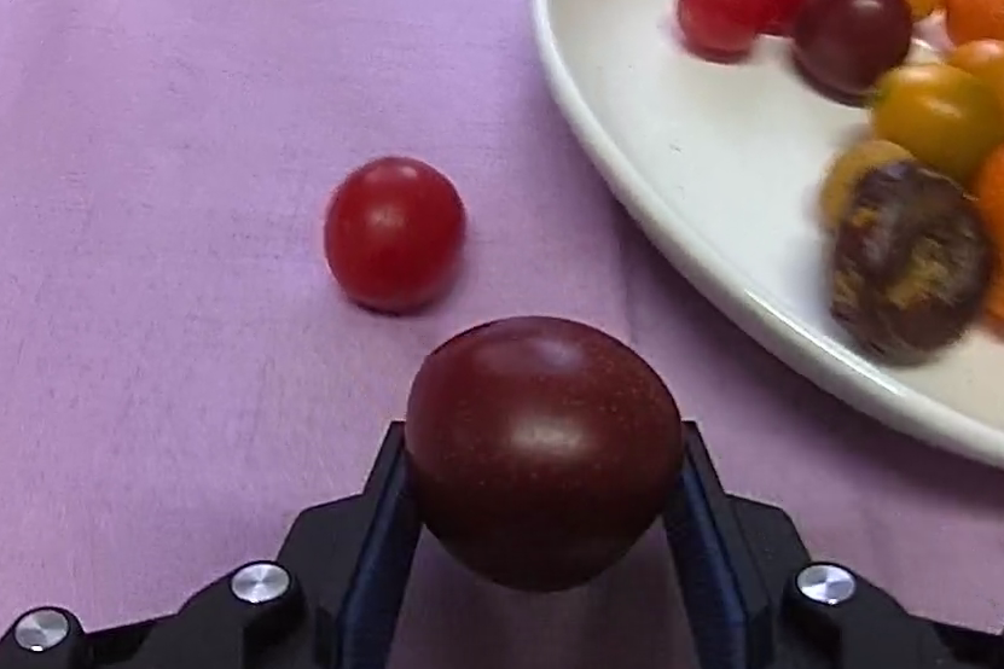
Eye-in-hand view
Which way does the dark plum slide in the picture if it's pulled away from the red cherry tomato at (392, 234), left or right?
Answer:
Right.
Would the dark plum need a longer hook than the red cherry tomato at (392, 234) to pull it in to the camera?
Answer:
No.
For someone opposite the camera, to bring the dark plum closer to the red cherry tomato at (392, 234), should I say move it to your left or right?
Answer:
Right.
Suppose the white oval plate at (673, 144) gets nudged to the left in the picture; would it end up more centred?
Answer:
Yes.
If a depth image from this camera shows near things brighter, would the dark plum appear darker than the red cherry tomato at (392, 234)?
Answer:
No.
